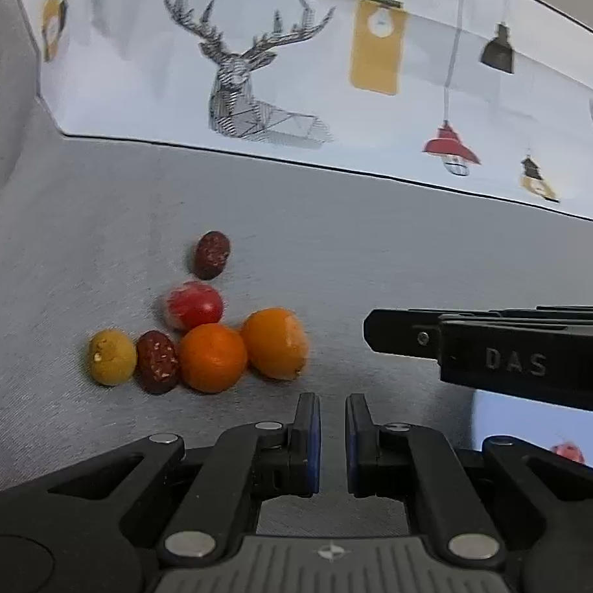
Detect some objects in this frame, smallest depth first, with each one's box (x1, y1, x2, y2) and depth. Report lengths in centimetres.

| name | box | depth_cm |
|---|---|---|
| small yellow fruit | [88, 329, 137, 386] | 21.6 |
| brown dried date | [136, 331, 180, 395] | 22.9 |
| orange fruit | [178, 323, 248, 393] | 23.6 |
| small red fruit | [163, 281, 224, 331] | 25.5 |
| orange fruit | [241, 307, 309, 380] | 25.6 |
| brown dried date | [192, 231, 231, 280] | 29.6 |

